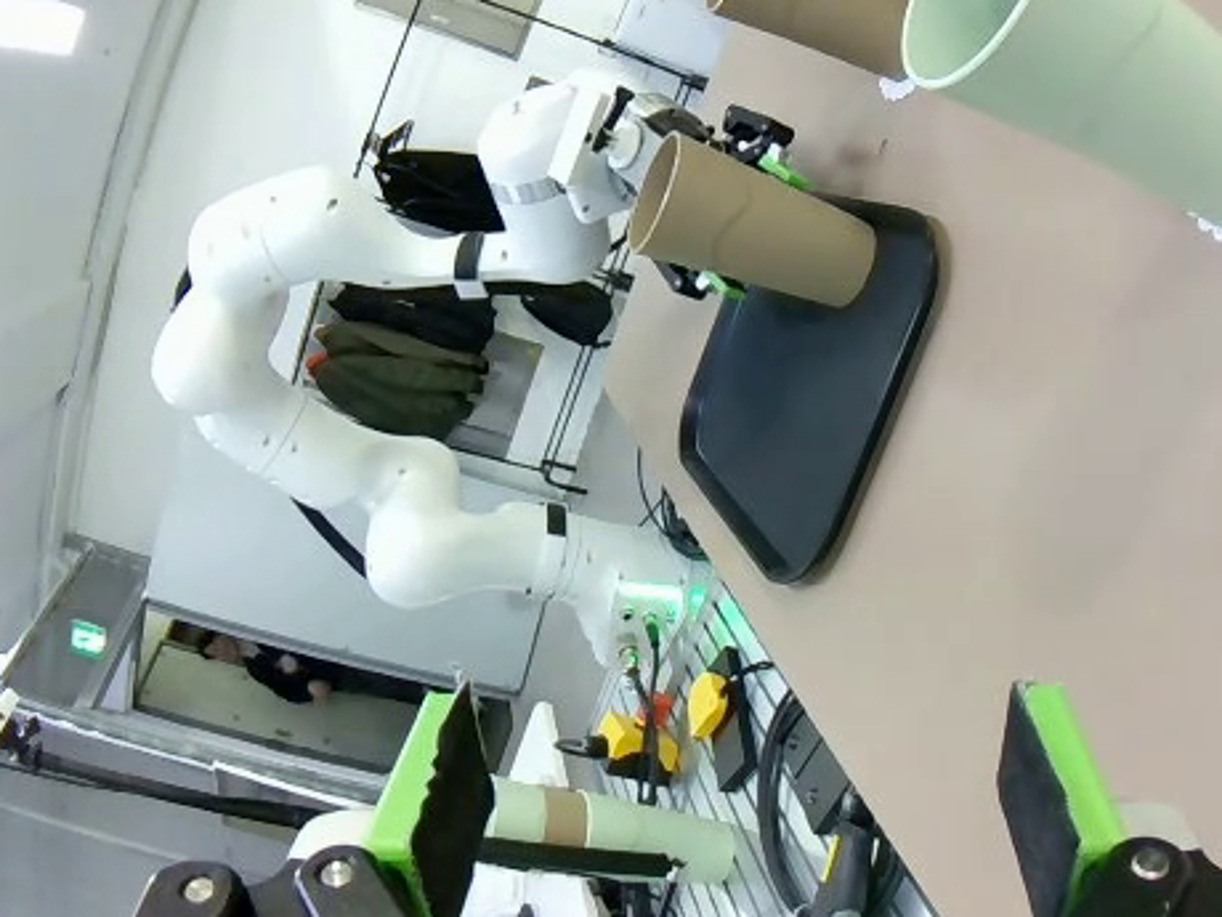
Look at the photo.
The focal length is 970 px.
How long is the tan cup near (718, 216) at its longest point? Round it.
Looks like 17 centimeters.

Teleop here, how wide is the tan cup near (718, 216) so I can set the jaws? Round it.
Around 7 centimeters, I'd say.

